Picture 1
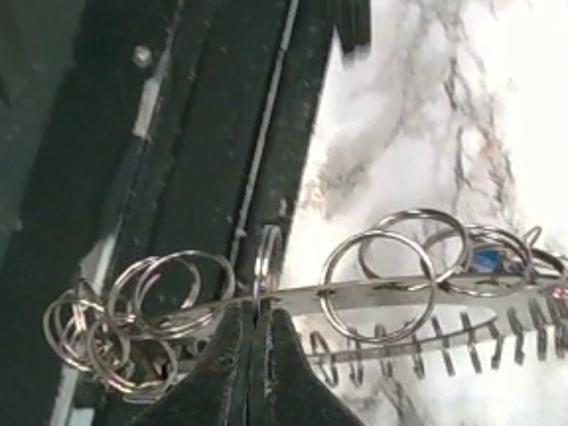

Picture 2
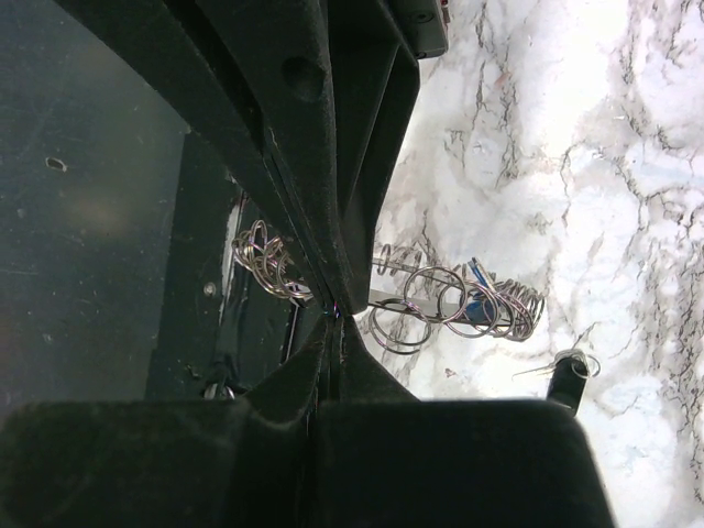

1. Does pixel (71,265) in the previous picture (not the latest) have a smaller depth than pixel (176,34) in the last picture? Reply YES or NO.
NO
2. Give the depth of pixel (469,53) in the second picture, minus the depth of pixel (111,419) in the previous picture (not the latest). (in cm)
-7.3
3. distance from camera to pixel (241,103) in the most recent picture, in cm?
9.0
